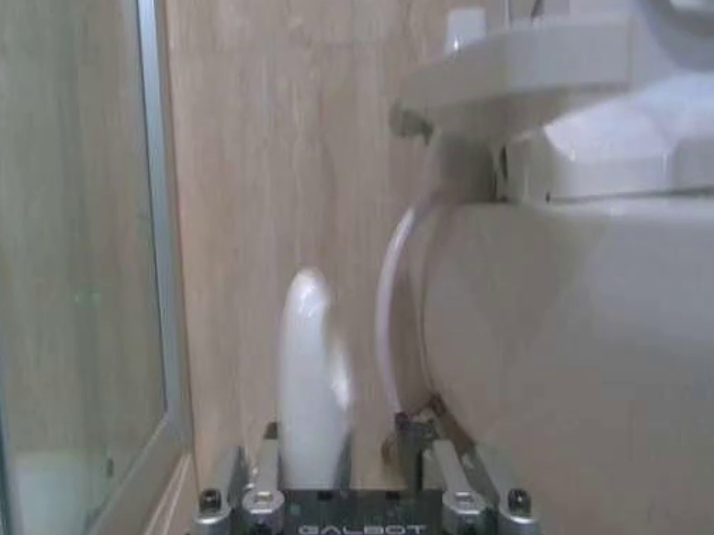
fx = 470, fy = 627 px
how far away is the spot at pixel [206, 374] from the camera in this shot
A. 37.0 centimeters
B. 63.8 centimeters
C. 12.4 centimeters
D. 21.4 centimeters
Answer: B
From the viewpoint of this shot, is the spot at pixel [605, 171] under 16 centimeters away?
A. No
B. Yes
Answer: A
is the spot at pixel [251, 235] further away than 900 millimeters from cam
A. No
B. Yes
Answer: A
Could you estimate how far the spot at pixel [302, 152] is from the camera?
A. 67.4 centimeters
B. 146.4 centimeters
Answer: A
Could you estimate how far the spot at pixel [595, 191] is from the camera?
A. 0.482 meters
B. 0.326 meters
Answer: B
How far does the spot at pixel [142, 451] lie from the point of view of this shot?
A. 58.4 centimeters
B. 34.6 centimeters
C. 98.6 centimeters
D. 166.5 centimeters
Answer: A
